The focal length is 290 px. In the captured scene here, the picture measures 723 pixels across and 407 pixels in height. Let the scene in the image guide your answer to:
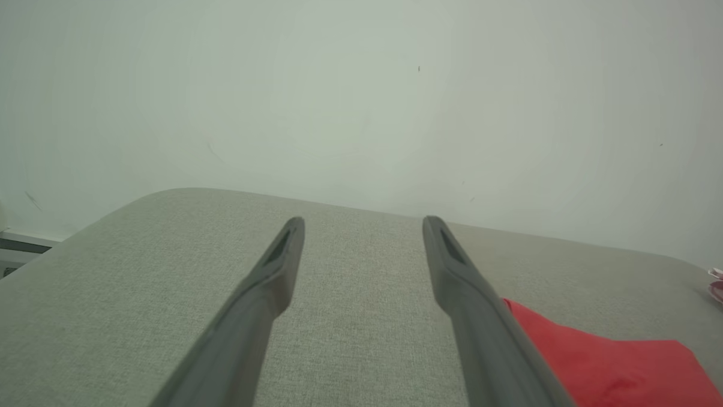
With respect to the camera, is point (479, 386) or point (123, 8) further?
point (123, 8)

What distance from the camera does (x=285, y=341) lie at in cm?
23.4

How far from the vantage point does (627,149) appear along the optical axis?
0.623m

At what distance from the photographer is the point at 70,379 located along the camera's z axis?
7.26 inches

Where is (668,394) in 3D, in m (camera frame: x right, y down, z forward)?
(0.234, 0.144, 0.197)

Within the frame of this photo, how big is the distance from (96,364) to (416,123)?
1.922ft

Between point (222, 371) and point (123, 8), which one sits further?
point (123, 8)

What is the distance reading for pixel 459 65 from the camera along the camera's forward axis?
566 millimetres

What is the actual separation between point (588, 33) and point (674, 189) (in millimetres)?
442

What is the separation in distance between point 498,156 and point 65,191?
1.011 metres

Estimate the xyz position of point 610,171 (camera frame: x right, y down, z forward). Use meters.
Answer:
(0.563, -0.073, 0.643)

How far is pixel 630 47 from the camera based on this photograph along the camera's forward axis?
21.40 inches

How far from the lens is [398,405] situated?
0.202m

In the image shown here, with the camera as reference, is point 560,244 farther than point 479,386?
Yes

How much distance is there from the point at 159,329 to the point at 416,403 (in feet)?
0.700

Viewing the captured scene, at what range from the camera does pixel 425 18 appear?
0.538 m

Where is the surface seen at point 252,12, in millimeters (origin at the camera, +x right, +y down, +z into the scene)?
(-199, -350, 535)

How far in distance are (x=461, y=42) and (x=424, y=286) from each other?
0.472m

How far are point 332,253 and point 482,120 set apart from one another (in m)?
0.444

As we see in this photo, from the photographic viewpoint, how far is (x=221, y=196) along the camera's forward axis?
1.556ft

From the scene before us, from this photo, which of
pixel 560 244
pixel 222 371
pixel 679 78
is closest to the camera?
pixel 222 371

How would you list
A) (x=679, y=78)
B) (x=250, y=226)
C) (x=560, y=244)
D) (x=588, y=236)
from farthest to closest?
(x=588, y=236) > (x=679, y=78) > (x=560, y=244) > (x=250, y=226)

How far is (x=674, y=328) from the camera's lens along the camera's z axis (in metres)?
0.318
